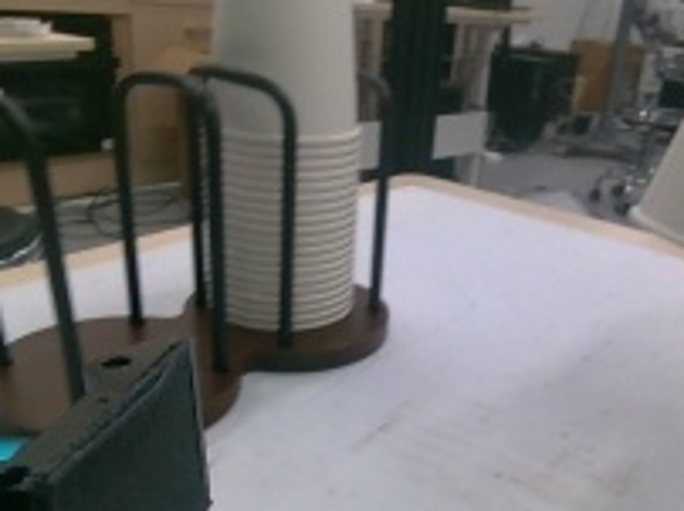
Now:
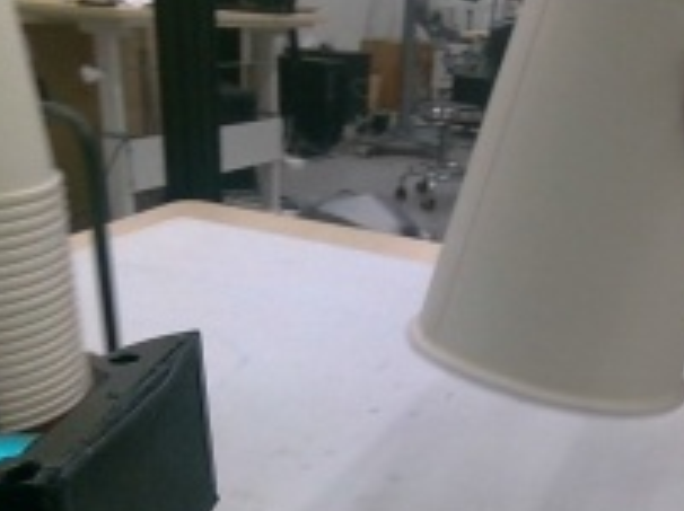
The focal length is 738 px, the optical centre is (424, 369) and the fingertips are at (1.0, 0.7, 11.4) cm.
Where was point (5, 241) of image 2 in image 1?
[321, 174]
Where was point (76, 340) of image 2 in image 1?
[351, 264]
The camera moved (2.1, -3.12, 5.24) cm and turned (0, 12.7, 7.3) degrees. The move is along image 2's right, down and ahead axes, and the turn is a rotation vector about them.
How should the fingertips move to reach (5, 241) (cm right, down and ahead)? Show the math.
Match in image 1: (321, 174)
Lens distortion: small
With the camera's turn undone = (321, 174) rotated by (0, -12.7, -7.3) degrees = (120, 188)
Disparity in x = 120 - 5 = 115 px
Pixels from centre = 120 - 424 = -304 px
Depth = (focal length · move right - pixels from centre · move ahead) / disparity = (738 · 2.1 - (-304) · 5.24) / 115 = (1549.8 - (-1592.96)) / 115 = 3142.76 / 115 = 27.3 cm
Right of the camera = (x - centre x) · depth / focal length = (5 - 424) · 27.3 / 738 = -15.5 cm
Down from the camera = (y - centre y) · depth / focal length = (241 - 369) · 27.3 / 738 = -4.7 cm
Offset = (right, down, depth) - fingertips = (-15.5, -4.7, 27.3) - (1.0, 0.7, 11.4) = (-16.5, -5.4, 15.9) cm
Between the fingers? no
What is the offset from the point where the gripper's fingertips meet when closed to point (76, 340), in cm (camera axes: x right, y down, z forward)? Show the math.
Match in image 1: (351, 264)
Lens distortion: small
With the camera's turn undone = (351, 264) rotated by (0, -12.7, -7.3) degrees = (166, 280)
Disparity in x = 166 - 76 = 90 px
Pixels from centre = 166 - 424 = -258 px
Depth = (focal length · move right - pixels from centre · move ahead) / disparity = (738 · 2.1 - (-258) · 5.24) / 90 = (1549.8 - (-1351.92)) / 90 = 2901.72 / 90 = 32.2 cm
Right of the camera = (x - centre x) · depth / focal length = (76 - 424) · 32.2 / 738 = -15.2 cm
Down from the camera = (y - centre y) · depth / focal length = (340 - 369) · 32.2 / 738 = -1.3 cm
Offset = (right, down, depth) - fingertips = (-15.2, -1.3, 32.2) - (1.0, 0.7, 11.4) = (-16.2, -2.0, 20.8) cm
Between the fingers? no
